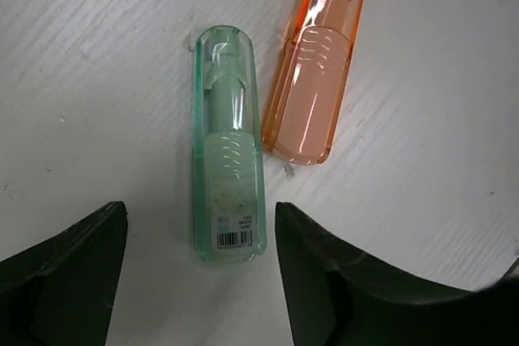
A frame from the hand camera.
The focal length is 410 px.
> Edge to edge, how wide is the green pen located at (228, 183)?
1.0 inches
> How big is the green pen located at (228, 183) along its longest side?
3.3 inches
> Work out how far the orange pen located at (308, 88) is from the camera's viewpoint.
5.8 inches
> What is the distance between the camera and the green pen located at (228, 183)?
5.8 inches
